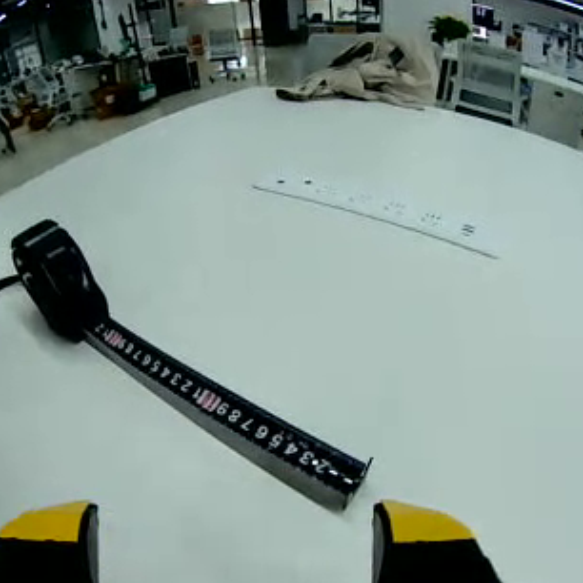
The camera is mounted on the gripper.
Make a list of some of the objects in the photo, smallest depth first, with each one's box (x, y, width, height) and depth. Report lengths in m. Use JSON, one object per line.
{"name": "black tape measure", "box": [11, 221, 359, 290], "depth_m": 0.275}
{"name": "white ruler", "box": [253, 175, 246, 84], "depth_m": 0.385}
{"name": "beige cloth", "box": [276, 34, 160, 75], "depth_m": 0.856}
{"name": "white office chair", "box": [452, 42, 70, 84], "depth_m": 2.097}
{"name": "green potted plant", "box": [429, 15, 42, 31], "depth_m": 2.598}
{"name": "white office chair", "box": [208, 29, 38, 53], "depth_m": 5.153}

